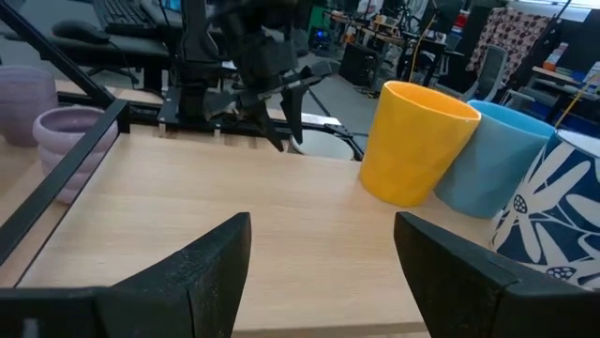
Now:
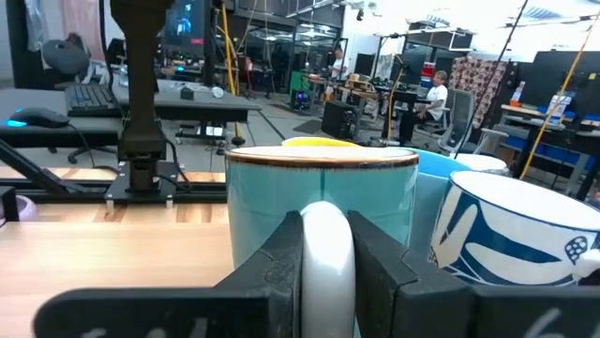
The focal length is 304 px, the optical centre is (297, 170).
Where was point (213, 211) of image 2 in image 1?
[257, 144]
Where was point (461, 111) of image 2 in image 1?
[489, 69]
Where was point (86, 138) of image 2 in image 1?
[126, 58]
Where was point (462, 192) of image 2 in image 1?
[575, 149]
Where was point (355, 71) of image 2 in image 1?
[382, 12]
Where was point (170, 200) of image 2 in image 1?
[218, 129]
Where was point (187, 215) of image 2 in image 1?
[235, 145]
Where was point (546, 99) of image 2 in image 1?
[586, 64]
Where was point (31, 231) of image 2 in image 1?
[140, 143]
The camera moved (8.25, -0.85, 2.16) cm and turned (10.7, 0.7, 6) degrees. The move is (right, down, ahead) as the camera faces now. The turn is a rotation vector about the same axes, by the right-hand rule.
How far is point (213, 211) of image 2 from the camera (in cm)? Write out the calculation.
Match in image 1: (257, 144)
Lens distortion: small
With the camera's turn undone = (257, 144) rotated by (-10.7, -0.7, -6) degrees = (254, 205)
Disparity in x = 254 − 213 = 41 px
Pixels from centre = 254 − 297 = -43 px
Depth = (focal length × move right − pixels from centre × move ahead) ÷ disparity = (304 × 8.25 − (-43) × 2.16) ÷ 41 = (2508 − (-92.88)) ÷ 41 = 2600.88 ÷ 41 = 63.4 cm
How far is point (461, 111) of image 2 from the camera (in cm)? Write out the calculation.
Match in image 1: (489, 69)
Lens distortion: small
With the camera's turn undone = (489, 69) rotated by (-10.7, -0.7, -6) degrees = (467, 111)
Disparity in x = 467 − 461 = 6 px, too small to triangulate
Depth ≈ 306.8 cm
